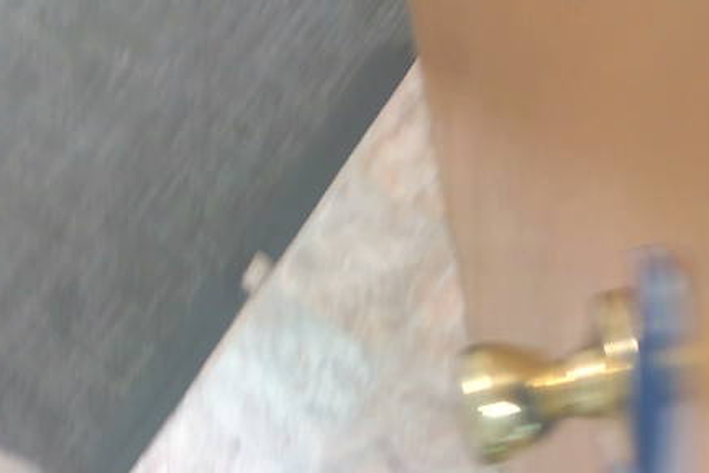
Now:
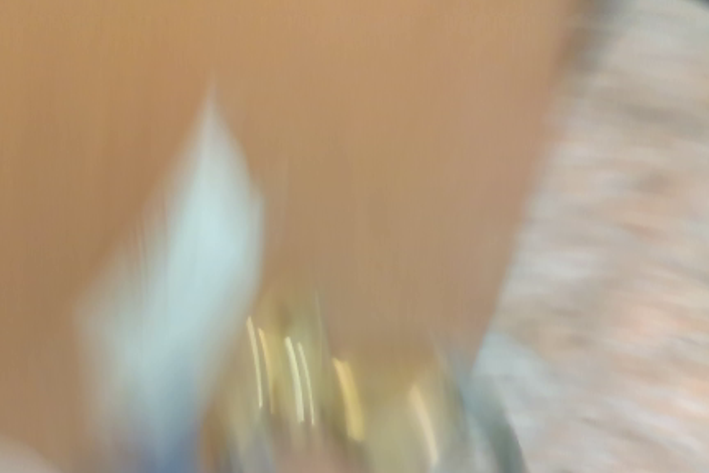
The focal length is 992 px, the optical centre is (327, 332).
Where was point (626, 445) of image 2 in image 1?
[426, 415]
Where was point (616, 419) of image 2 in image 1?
[416, 392]
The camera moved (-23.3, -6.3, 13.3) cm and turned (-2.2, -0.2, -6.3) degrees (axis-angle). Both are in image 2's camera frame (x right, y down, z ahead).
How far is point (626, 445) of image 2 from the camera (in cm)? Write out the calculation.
Same point in image 1: (426, 415)
Lens distortion: small
With the camera's turn undone = (426, 415) rotated by (2.2, 0.2, 6.3) degrees = (422, 387)
Shift in x = 422 - 626 = -204 px
Pixels from centre = 422 - 327 = 95 px
Depth = (focal length * move right - pixels from centre * move ahead) / shift = (992 * (-23.3) - 95 * 13.3) / (-204) = (-23113.6 - 1263.5) / (-204) = -24377.1 / (-204) = 119.5 cm
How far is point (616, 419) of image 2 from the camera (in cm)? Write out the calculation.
Same point in image 1: (416, 392)
Lens distortion: small
With the camera's turn undone = (416, 392) rotated by (2.2, 0.2, 6.3) degrees = (414, 364)
Shift in x = 414 - 616 = -202 px
Pixels from centre = 414 - 327 = 87 px
Depth = (focal length * move right - pixels from centre * move ahead) / shift = (992 * (-23.3) - 87 * 13.3) / (-202) = (-23113.6 - 1157.1) / (-202) = -24270.7 / (-202) = 120.2 cm
